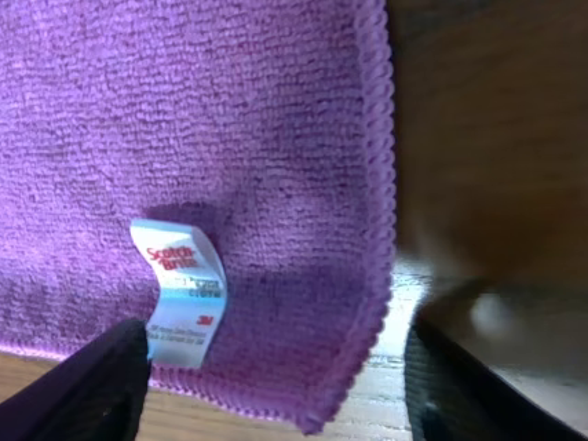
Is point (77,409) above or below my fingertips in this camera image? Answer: Point (77,409) appears below the fingertips in the camera image.
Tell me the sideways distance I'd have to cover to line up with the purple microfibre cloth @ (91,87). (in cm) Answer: From here, 4.1 cm left.
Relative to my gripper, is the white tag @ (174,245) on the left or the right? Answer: left
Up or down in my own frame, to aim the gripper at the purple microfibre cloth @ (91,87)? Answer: It's up.
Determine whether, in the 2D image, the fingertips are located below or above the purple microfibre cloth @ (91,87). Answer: The fingertips appear below the purple microfibre cloth @ (91,87) in the 2D image.
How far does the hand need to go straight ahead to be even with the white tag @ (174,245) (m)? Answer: 0.015 m.
